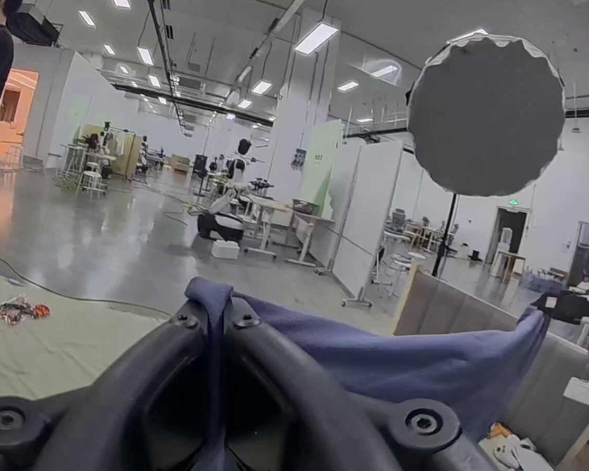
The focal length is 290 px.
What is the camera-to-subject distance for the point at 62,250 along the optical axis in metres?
2.154

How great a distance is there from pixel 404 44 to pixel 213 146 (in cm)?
551.2

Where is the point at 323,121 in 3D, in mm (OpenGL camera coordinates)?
(724, 2474, -6197)

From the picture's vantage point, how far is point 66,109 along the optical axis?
470.6cm

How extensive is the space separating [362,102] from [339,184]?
474.8 centimetres

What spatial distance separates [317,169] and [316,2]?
12.816 ft

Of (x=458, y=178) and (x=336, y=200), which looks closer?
(x=458, y=178)

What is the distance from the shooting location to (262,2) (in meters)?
5.220

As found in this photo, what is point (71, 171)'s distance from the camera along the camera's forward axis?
437.1 centimetres

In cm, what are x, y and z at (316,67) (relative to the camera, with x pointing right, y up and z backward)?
(65.3, 372.1, -595.9)

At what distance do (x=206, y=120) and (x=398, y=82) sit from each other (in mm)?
5483

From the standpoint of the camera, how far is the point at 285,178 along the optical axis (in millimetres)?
6099

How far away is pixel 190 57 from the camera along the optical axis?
6.778 metres

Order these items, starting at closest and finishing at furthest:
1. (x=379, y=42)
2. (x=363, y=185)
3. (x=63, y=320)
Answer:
(x=63, y=320) < (x=363, y=185) < (x=379, y=42)

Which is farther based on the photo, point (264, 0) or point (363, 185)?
point (264, 0)

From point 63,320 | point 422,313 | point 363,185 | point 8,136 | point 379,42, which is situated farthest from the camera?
point 379,42

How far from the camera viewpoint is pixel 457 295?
1.197 metres

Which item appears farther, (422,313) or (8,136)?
(8,136)

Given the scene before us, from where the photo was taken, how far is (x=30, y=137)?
4.376 metres

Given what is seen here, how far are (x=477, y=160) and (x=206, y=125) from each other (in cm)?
687.5

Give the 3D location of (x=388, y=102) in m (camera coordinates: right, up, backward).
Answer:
(2.983, 3.748, -8.046)

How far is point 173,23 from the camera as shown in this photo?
5847mm

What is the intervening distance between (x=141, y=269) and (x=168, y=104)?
5.569 m
